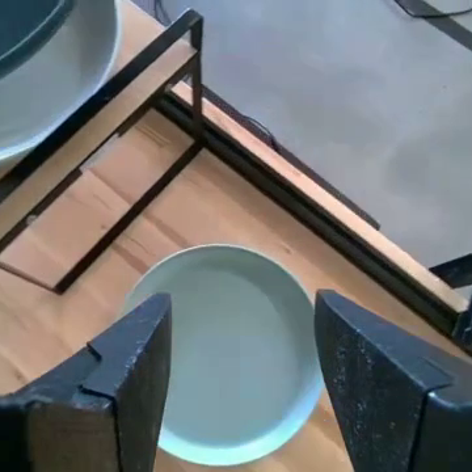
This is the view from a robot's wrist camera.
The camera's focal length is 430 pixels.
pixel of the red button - Not found
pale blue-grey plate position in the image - 218,348
